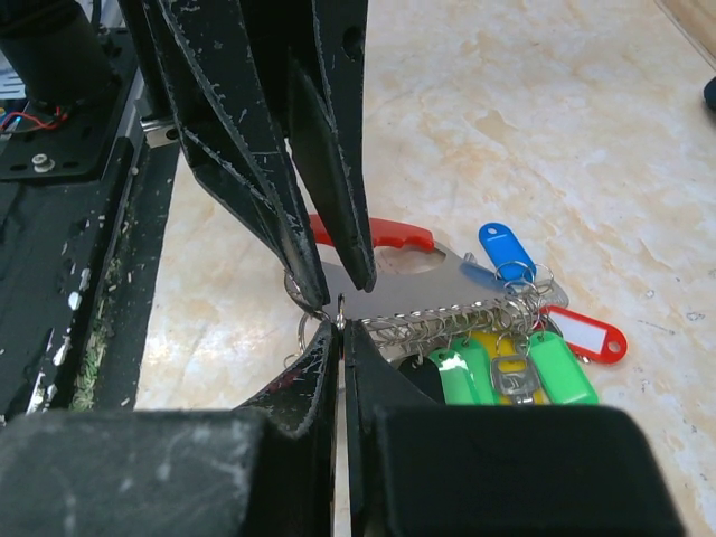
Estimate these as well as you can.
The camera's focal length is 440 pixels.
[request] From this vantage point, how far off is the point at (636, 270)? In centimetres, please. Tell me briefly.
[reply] The range from the camera to the point at (636, 270) is 26.5 cm.
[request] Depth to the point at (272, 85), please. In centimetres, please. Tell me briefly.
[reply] The estimated depth of the point at (272, 85) from the camera is 14.7 cm.
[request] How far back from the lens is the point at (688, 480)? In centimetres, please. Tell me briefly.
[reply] The camera is separated from the point at (688, 480) by 20.0 cm.
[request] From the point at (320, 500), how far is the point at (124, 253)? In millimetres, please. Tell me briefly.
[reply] The point at (320, 500) and the point at (124, 253) are 282 mm apart.
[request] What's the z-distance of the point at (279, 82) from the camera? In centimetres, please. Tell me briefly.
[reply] The point at (279, 82) lies at roughly 14.8 cm from the camera.
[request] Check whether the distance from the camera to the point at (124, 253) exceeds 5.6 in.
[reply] yes
